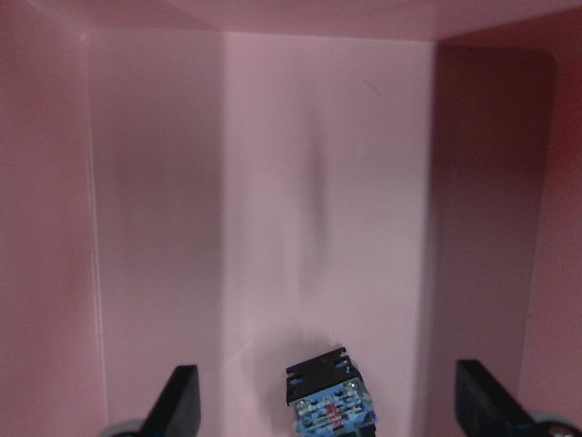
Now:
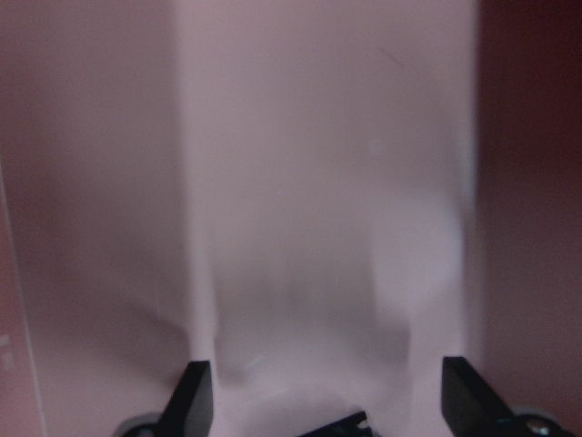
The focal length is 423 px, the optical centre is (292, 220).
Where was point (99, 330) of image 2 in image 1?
[153, 275]
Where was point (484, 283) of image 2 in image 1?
[435, 253]
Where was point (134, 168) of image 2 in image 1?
[188, 157]
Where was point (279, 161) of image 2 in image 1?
[291, 157]
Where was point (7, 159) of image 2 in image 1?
[99, 146]
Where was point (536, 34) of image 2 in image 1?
[473, 77]
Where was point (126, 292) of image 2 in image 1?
[175, 247]
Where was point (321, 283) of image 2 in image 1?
[317, 247]
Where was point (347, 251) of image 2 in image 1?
[337, 225]
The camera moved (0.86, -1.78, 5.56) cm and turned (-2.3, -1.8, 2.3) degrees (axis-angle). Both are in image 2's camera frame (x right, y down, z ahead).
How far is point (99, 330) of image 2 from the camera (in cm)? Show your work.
Match in image 1: (153, 275)
Lens distortion: small
Without the rotation = (153, 275) rotated by (2.3, 1.8, -2.3) degrees = (170, 263)
Shift in x = 170 - 99 = 71 px
Pixels from centre = 170 - 292 = -122 px
Depth = (focal length * move right - pixels from centre * move ahead) / shift = (423 * 0.86 - (-122) * 5.56) / 71 = (363.78 - (-678.32)) / 71 = 1042.1 / 71 = 14.7 cm
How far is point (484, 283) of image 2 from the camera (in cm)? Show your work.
Match in image 1: (435, 253)
Lens distortion: small
Without the rotation = (435, 253) rotated by (2.3, 1.8, -2.3) degrees = (451, 230)
Shift in y = 230 - 283 = -53 px
Pixels from centre = 230 - 220 = 10 px
Depth = (focal length * move down - pixels from centre * move ahead) / shift = (423 * (-1.78) - 10 * 5.56) / (-53) = (-752.94 - 55.6) / (-53) = -808.54 / (-53) = 15.3 cm
